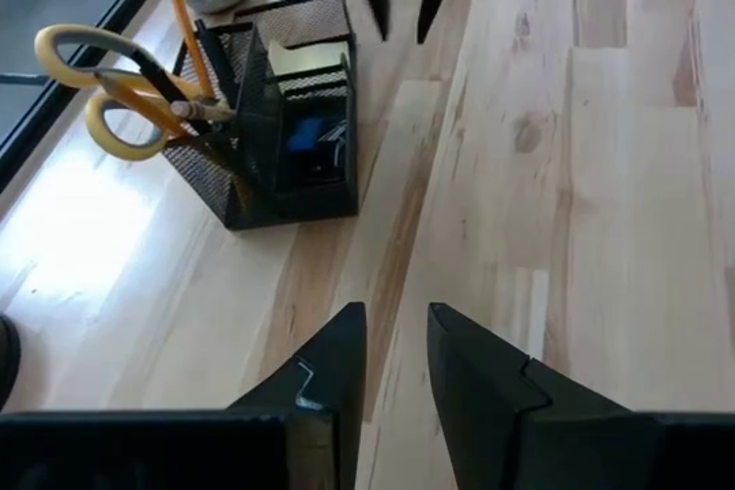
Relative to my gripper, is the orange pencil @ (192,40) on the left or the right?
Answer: Left
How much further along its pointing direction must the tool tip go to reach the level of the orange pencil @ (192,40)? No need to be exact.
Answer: 22 centimeters
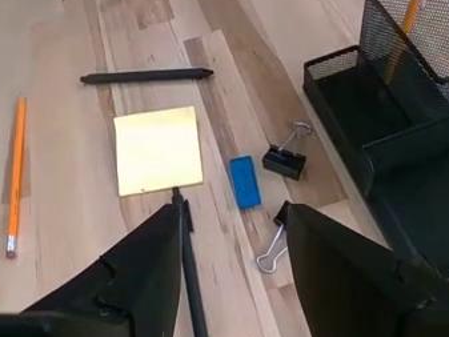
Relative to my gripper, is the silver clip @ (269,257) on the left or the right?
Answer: Right
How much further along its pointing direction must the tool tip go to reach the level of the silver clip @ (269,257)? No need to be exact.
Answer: 19 centimeters
